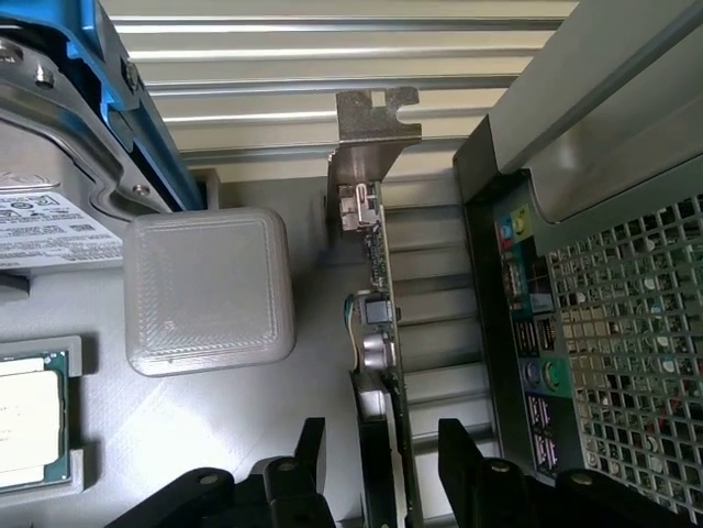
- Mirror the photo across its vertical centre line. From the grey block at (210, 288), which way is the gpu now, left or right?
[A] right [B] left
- [B] left
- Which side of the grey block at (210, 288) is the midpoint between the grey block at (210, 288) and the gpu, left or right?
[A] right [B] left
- [A] right
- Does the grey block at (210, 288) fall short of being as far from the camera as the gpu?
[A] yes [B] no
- [A] yes
